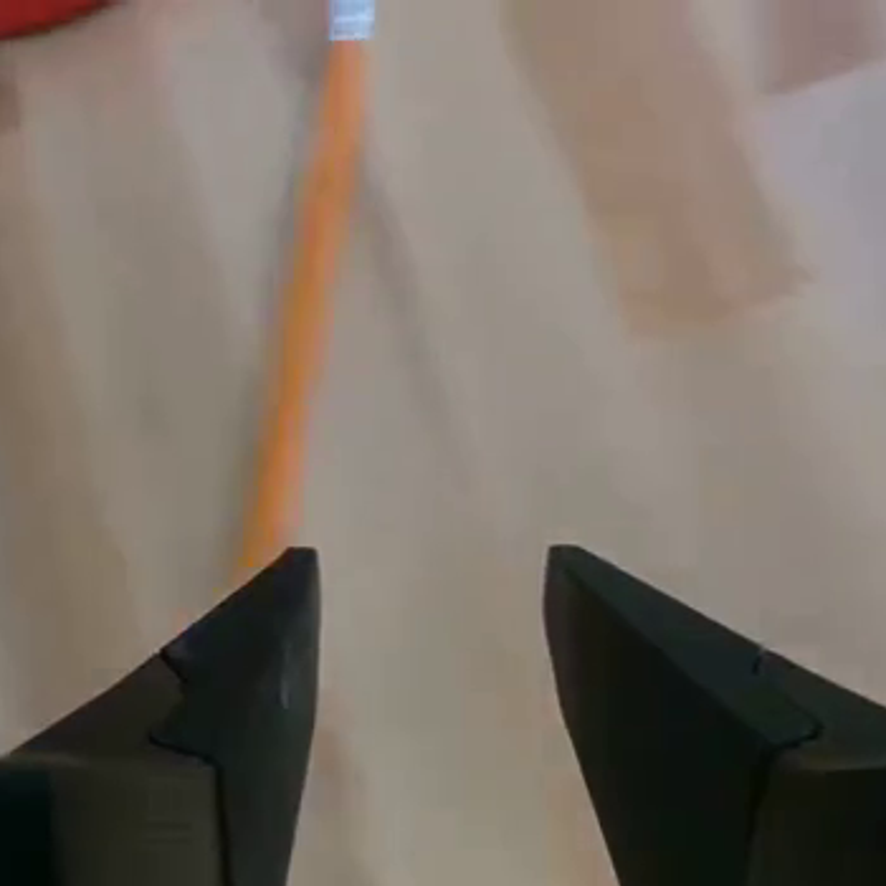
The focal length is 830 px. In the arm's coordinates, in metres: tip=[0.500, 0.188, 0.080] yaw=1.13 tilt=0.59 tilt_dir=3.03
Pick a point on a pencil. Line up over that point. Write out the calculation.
Pencil: pixel (299, 330)
Going straight down, the gripper lands at: (494, 603)
Gap right in the image ≈ -0.045 m
Gap up in the image ≈ 0.066 m
Image right, in the arm's axes = (cos(yaw), sin(yaw)) = (cos(1.13), sin(1.13)) = (0.427, 0.904)
Image up, in the arm's axes = (-sin(yaw), cos(yaw)) = (-0.904, 0.427)
Move = gap right · image right + gap up · image up = -0.045 · (0.427, 0.904) + 0.066 · (-0.904, 0.427) = (-0.079, -0.012) m
New position = tip + move = (0.500, 0.188) + (-0.079, -0.012) = (0.421, 0.176) m
Distance to move = √((-0.079)² + (-0.012)²) = 0.080 m
Already lined up (within 0.02 m)? 0.080 ≥ 0.02, so no
